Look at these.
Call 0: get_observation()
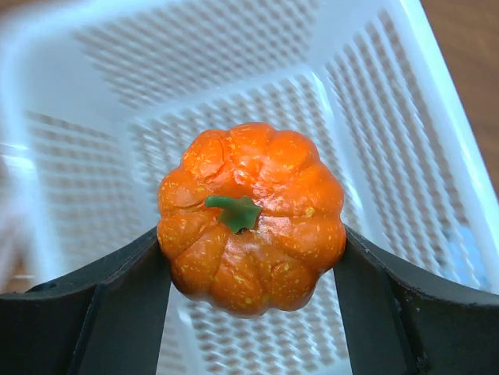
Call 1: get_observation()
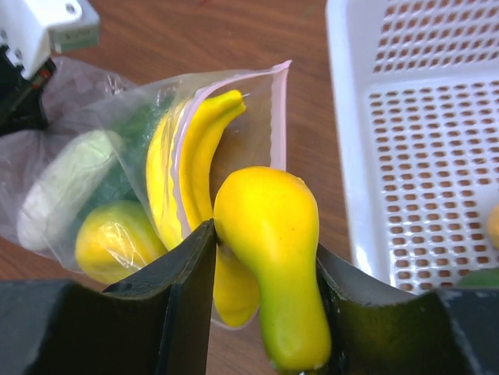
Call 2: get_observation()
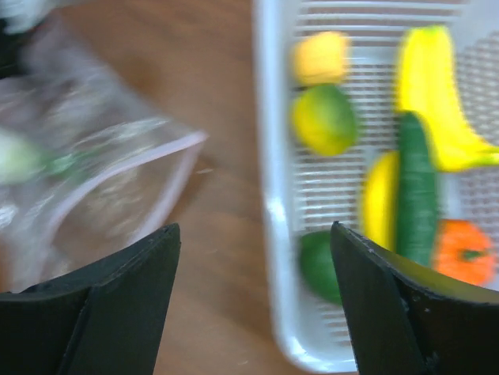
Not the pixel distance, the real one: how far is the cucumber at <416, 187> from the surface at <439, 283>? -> about 24.5 centimeters
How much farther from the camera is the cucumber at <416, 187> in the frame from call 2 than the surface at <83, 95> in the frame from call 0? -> 5.4 centimeters
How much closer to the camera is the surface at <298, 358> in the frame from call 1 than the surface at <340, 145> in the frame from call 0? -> 19.6 centimeters
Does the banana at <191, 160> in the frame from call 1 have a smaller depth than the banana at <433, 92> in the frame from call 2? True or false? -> true
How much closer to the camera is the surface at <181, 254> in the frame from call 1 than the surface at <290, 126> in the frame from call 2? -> 25.2 centimeters
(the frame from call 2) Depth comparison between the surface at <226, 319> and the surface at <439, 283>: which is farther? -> the surface at <226, 319>
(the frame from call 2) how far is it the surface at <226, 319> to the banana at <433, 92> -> about 32.4 centimeters
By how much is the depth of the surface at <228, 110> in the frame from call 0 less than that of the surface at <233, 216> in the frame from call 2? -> 5.9 centimeters
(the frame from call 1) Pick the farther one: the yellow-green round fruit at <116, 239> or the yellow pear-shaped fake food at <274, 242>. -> the yellow-green round fruit
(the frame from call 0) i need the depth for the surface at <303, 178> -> about 11.6 centimeters
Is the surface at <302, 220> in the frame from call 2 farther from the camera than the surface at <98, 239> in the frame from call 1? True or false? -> true
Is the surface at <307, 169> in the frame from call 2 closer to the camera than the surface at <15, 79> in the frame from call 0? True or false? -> false
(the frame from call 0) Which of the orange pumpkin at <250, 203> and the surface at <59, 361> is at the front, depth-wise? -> the surface at <59, 361>
